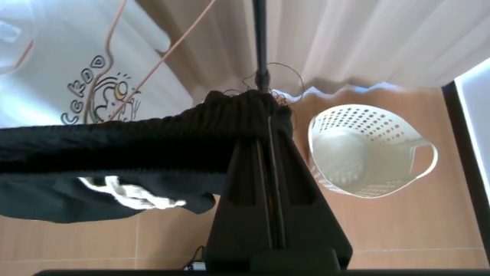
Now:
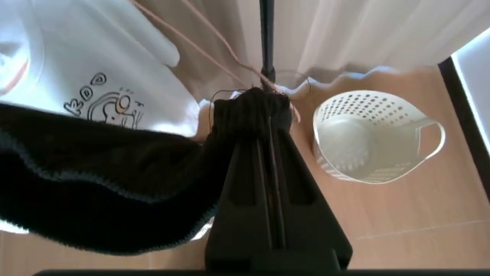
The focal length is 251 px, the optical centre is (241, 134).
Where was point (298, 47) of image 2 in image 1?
[302, 56]
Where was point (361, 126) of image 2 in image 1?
[359, 141]
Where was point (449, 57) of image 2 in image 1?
[452, 81]
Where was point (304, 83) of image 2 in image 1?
[307, 92]
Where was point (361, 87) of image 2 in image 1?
[362, 102]
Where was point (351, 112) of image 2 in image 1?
[349, 125]
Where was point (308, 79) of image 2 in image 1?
[312, 88]
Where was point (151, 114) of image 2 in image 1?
[149, 104]
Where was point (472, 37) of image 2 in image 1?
[476, 63]
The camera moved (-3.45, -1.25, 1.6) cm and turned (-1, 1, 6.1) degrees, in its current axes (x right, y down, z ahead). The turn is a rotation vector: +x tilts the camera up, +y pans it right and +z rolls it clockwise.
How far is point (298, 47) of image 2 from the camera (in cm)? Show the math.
Match in image 1: (302, 56)
Lens distortion: small
Corrected for the turn = (302, 56) rotated by (1, -1, -6.1) degrees = (289, 46)
Disparity in x = 289 - 298 = -9 px, too small to triangulate
Depth: about 94.8 cm
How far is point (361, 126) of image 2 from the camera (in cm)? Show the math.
Match in image 1: (359, 141)
Lens distortion: small
Corrected for the turn = (359, 141) rotated by (1, -1, -6.1) degrees = (354, 124)
Disparity in x = 354 - 361 = -7 px, too small to triangulate
Depth: about 124.7 cm
